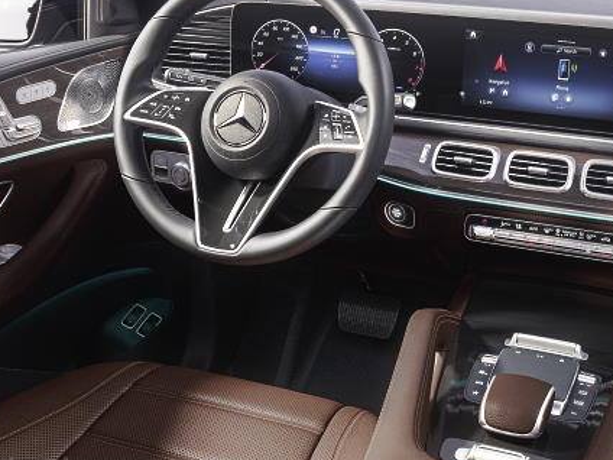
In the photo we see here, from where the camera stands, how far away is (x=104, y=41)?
229 cm

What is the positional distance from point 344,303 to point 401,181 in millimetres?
611

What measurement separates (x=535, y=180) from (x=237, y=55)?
2.28ft

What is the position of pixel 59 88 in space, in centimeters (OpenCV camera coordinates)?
(-53, -30, 219)

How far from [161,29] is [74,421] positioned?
0.70 metres

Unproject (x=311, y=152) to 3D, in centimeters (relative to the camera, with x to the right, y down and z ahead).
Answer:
(1, -13, 169)

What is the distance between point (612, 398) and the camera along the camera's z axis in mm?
1700

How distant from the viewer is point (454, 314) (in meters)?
2.02

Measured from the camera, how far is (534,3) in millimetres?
2021

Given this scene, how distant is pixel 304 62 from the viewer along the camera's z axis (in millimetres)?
2116

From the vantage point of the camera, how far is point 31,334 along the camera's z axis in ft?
7.39

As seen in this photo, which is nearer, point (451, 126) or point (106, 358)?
point (451, 126)

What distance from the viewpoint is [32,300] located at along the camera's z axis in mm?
2211

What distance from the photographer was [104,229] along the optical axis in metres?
2.41

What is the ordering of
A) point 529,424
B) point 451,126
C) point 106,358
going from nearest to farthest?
1. point 529,424
2. point 451,126
3. point 106,358

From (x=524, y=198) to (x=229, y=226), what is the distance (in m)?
0.60

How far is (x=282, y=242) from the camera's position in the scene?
166 cm

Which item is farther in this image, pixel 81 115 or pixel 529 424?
pixel 81 115

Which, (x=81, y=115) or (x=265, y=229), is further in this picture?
(x=81, y=115)

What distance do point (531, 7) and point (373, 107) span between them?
53 centimetres

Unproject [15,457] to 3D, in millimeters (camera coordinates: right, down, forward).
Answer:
(-463, 363, 1640)

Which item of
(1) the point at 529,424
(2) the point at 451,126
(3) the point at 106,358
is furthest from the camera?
(3) the point at 106,358

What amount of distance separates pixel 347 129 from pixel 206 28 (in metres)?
0.67
